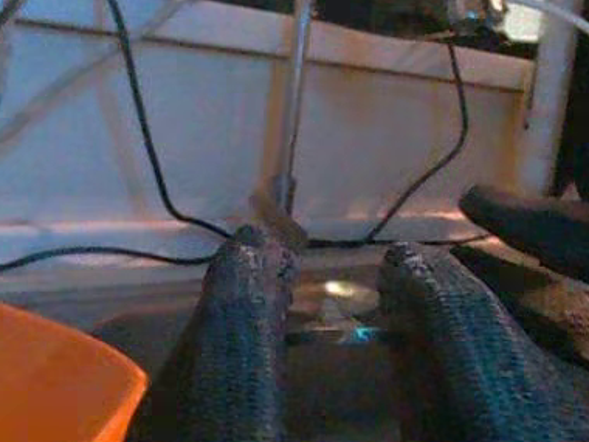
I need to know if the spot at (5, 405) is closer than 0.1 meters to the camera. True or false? false
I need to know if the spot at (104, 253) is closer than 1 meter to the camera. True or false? true
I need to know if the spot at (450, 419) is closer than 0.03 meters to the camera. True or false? false
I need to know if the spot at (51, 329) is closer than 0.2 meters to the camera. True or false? false
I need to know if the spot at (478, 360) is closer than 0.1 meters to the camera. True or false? true
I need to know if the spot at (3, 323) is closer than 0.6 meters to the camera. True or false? true
